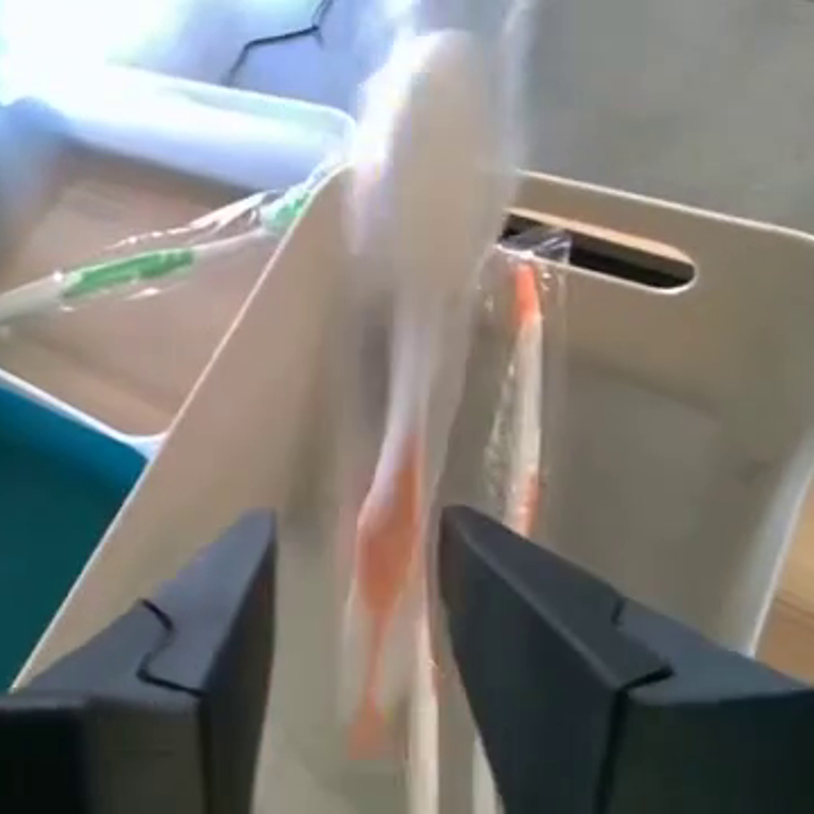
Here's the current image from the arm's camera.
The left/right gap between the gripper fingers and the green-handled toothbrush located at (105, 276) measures 89 mm left.
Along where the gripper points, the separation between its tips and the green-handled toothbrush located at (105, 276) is 195 mm.
